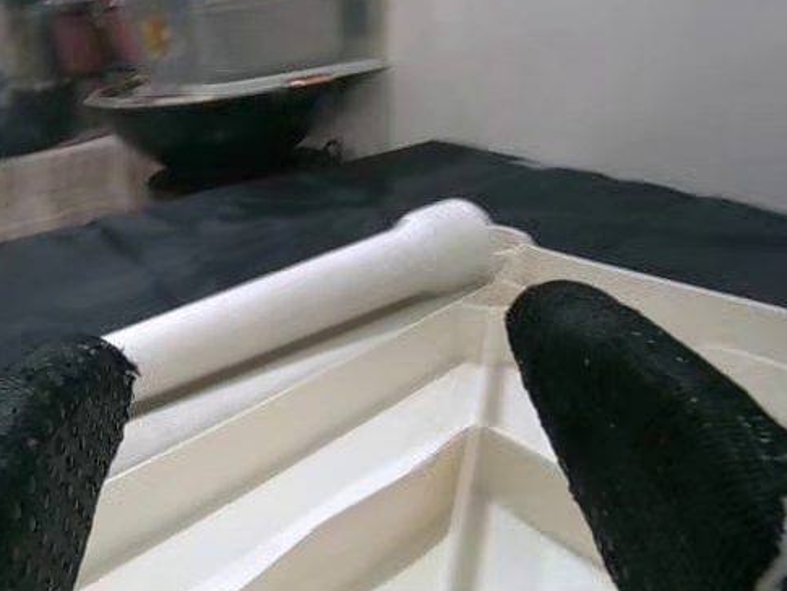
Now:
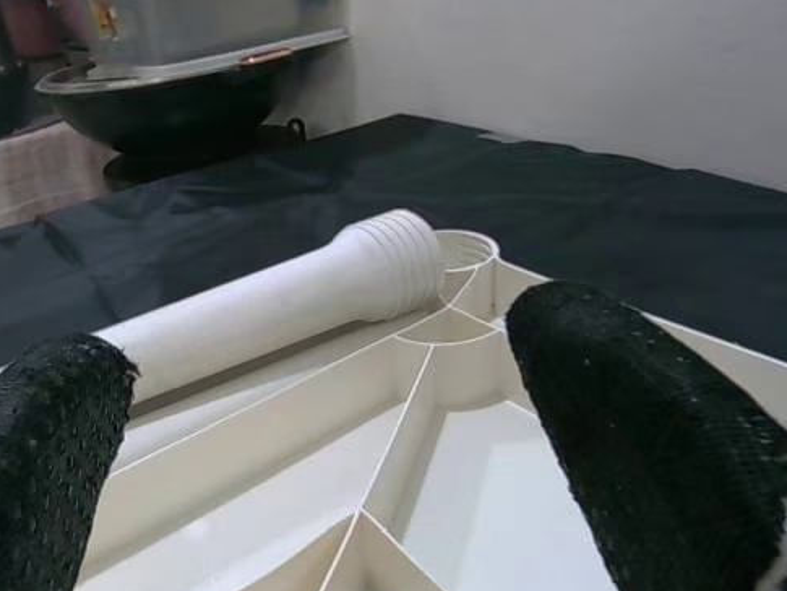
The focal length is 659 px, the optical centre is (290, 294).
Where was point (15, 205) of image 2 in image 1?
[57, 213]
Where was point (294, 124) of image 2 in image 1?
[330, 146]
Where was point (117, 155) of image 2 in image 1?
[161, 168]
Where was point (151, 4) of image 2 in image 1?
[204, 27]
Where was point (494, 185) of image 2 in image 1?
[529, 205]
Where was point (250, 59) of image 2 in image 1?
[294, 82]
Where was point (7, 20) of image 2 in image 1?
[58, 38]
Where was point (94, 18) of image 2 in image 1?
[145, 39]
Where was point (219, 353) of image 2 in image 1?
[288, 333]
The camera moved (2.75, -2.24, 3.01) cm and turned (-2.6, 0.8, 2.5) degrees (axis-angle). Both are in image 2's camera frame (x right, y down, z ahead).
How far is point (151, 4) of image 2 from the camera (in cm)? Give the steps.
In image 1: (204, 27)
Lens distortion: small
Without the rotation = (204, 27) rotated by (2.6, -0.8, -2.5) degrees = (180, -5)
Shift in x = 180 − 151 = 29 px
Pixels from centre = 180 − 290 = -110 px
Depth = (focal length × move right − pixels from centre × move ahead) / shift = (659 × 2.75 − (-110) × 3.01) / 29 = (1812.25 − (-331.1)) / 29 = 2143.35 / 29 = 73.9 cm
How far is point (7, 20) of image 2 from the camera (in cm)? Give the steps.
In image 1: (58, 38)
Lens distortion: small
Without the rotation = (58, 38) rotated by (2.6, -0.8, -2.5) degrees = (31, 12)
Shift in x = 31 − 7 = 24 px
Pixels from centre = 31 − 290 = -259 px
Depth = (focal length × move right − pixels from centre × move ahead) / shift = (659 × 2.75 − (-259) × 3.01) / 24 = (1812.25 − (-779.59)) / 24 = 2591.84 / 24 = 108.0 cm
